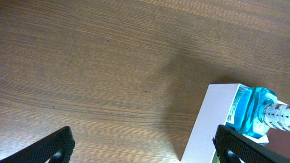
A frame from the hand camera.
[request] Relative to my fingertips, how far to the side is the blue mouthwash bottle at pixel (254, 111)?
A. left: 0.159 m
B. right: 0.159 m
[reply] B.
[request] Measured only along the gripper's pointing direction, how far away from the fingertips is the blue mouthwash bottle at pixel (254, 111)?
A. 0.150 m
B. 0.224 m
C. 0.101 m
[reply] C.
